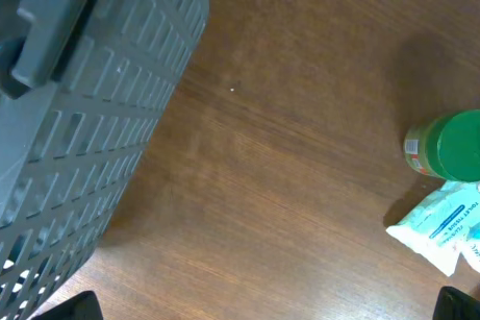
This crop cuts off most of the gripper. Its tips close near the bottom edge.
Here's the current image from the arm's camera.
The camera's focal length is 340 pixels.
L/R offset from the jaws to the grey slotted basket @ x=69, y=133: 10.9cm left.
